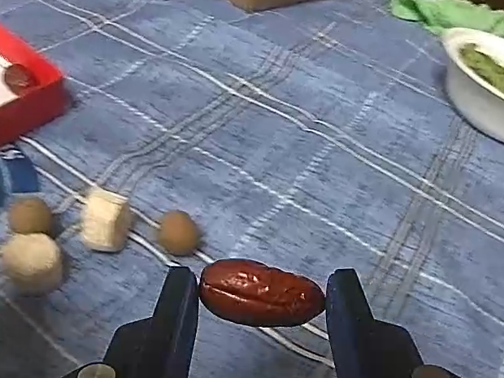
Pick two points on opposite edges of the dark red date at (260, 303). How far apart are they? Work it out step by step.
Actual size ≈ 1.5 cm
Edge pixels: (256, 326), (267, 266)
Apparent size = √((267 − 256)² + (326 − 266)²) = 61 px
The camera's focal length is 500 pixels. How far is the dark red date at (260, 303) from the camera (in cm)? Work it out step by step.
Distance from the camera = focal length × actual size / apparent size = 500 × 1.5 / 61 = 12.3 cm
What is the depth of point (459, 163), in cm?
36.3
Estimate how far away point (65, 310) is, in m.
0.208
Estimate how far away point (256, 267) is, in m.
0.122
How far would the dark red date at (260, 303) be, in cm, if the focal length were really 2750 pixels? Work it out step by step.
Distance from the camera = focal length × actual size / apparent size = 2750 × 1.5 / 61 = 67.6 cm
